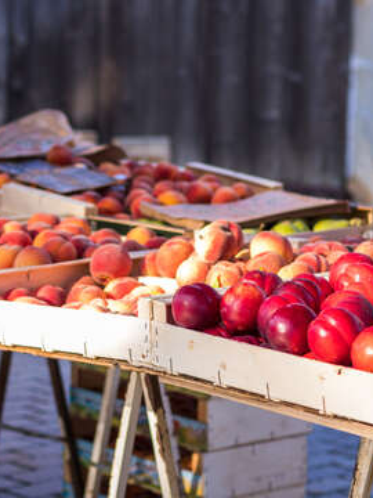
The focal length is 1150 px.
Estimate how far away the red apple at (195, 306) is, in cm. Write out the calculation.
Edges: (170, 306), (220, 306)
Actual size ≈ 10.1 cm
Apparent size = 220 - 170 = 50 px
Depth = focal length × actual size / apparent size = 1150 × 10.1 / 50 = 232.3 cm
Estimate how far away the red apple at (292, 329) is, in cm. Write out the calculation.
Edges: (294, 303), (294, 355)
Actual size ≈ 9.7 cm
Apparent size = 355 - 303 = 52 px
Depth = focal length × actual size / apparent size = 1150 × 9.7 / 52 = 214.5 cm
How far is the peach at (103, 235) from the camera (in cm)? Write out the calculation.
Edges: (88, 236), (120, 235)
Actual size ≈ 9.4 cm
Apparent size = √((120 - 88)² + (236 - 235)²) = 32 px
Depth = focal length × actual size / apparent size = 1150 × 9.4 / 32 = 337.8 cm
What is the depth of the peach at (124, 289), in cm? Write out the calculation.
Edges: (106, 297), (136, 278)
Actual size ≈ 9.0 cm
Apparent size = √((136 - 106)² + (297 - 278)²) = 36 px
Depth = focal length × actual size / apparent size = 1150 × 9.0 / 36 = 287.5 cm
